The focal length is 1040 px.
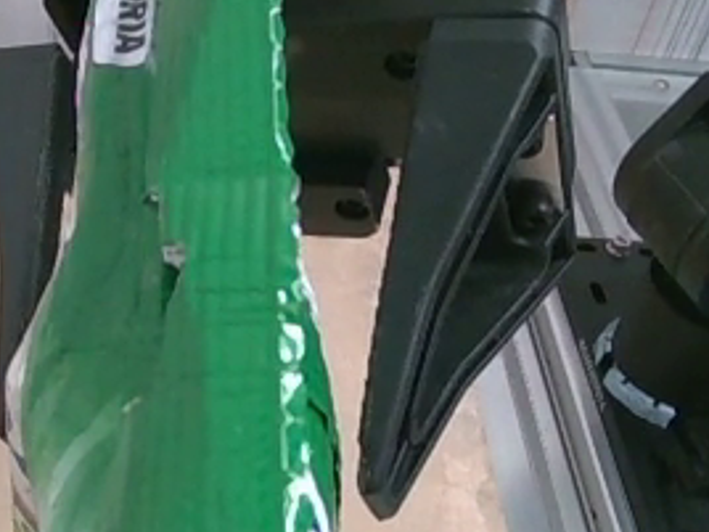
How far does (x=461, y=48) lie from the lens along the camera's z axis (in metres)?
0.172

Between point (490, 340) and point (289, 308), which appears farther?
point (490, 340)

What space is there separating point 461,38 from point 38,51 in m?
0.086

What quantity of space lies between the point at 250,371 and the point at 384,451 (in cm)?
9.8

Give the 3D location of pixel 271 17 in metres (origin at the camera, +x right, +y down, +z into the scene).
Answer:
(-0.007, -0.020, 0.084)

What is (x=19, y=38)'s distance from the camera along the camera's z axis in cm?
69.2

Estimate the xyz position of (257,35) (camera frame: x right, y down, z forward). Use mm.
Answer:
(-8, -18, 83)

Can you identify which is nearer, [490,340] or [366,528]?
[490,340]

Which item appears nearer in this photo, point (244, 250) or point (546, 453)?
point (244, 250)

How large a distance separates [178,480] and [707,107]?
0.388 meters

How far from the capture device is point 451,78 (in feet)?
0.559

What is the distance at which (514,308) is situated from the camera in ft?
0.649

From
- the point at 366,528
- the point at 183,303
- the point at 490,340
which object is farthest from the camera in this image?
the point at 366,528

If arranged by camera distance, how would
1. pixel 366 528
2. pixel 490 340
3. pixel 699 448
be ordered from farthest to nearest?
pixel 699 448, pixel 366 528, pixel 490 340

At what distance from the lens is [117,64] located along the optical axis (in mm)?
100

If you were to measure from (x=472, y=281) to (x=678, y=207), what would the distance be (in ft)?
0.770

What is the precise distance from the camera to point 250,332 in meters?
0.068

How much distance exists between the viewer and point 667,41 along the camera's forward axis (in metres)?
0.749

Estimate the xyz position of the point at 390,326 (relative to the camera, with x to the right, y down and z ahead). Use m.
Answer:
(0.005, 0.009, 0.162)

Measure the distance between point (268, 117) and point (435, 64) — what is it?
0.317 ft

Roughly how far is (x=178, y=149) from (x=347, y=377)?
408 mm

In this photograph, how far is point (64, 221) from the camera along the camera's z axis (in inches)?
7.36

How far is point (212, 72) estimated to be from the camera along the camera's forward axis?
0.266ft
